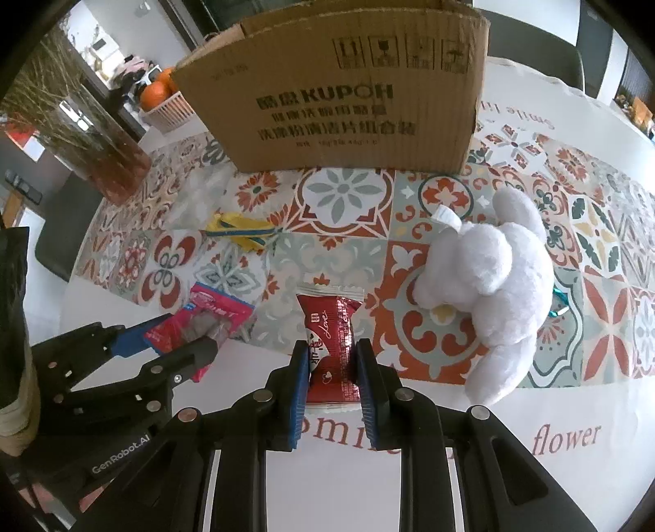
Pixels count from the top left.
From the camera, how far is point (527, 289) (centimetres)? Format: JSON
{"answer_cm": 10.7}

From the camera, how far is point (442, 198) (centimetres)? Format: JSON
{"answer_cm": 19.4}

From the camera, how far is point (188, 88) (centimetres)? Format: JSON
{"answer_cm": 13.5}

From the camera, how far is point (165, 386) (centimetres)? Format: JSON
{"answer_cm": 9.1}

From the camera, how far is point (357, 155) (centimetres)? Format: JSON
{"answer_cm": 20.4}

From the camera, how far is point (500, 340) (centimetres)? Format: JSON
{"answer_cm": 11.8}

